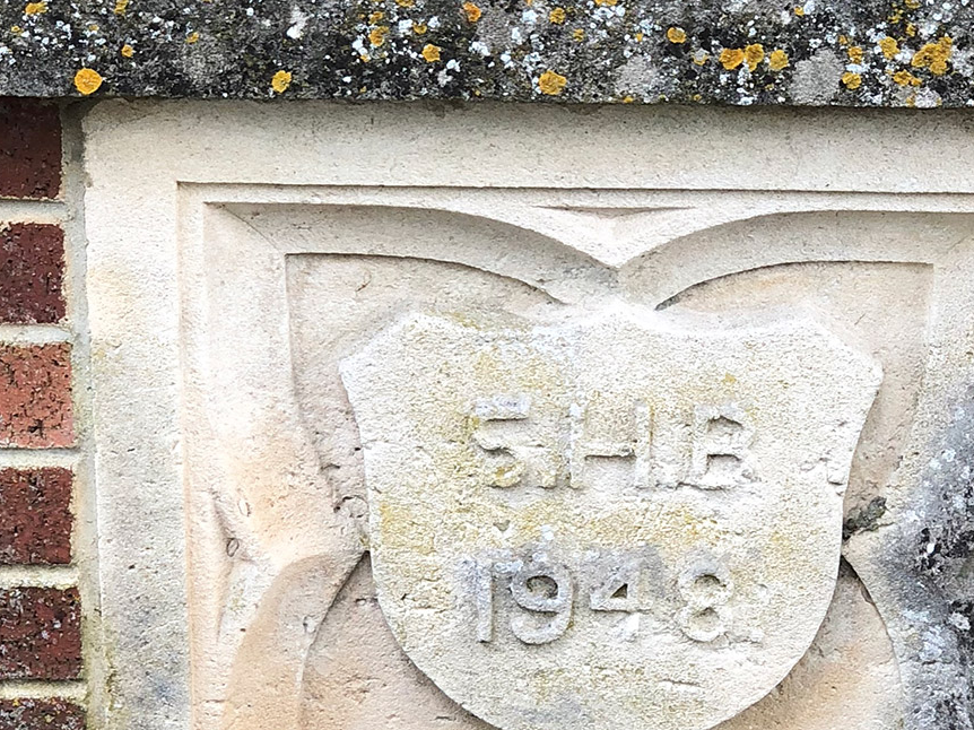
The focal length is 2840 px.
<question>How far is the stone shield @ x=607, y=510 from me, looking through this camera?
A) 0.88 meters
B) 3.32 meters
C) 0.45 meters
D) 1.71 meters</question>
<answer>D</answer>
